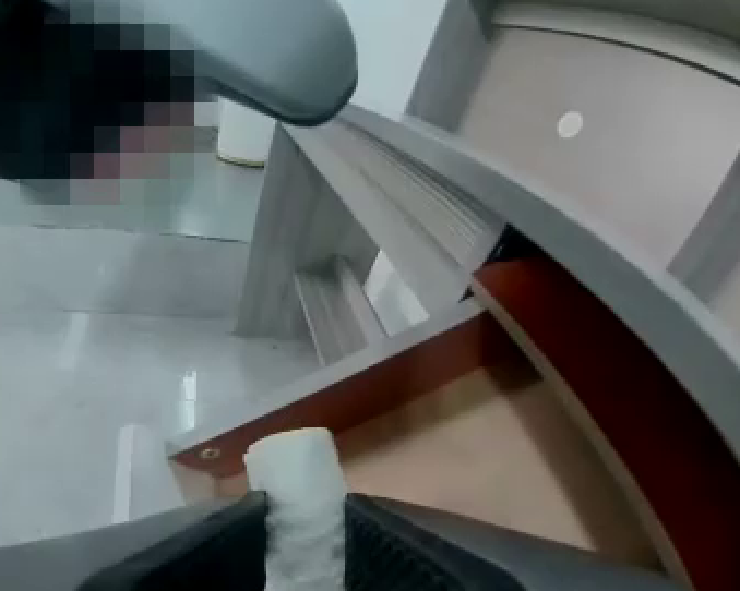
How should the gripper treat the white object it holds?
Keep a gentle, steady grip so it isn't crushed or dropped.

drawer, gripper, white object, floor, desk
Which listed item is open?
Drawer

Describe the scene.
A gripper with black fingers holds a white, roughly cylindrical object near an open drawer with reddish-brown sides and a light wooden bottom. The drawer belongs to grey, wood-look furniture standing on a shiny pale floor. At the upper left are a rounded grey shape and a pixelated patch.

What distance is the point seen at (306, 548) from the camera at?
roughly 9 cm

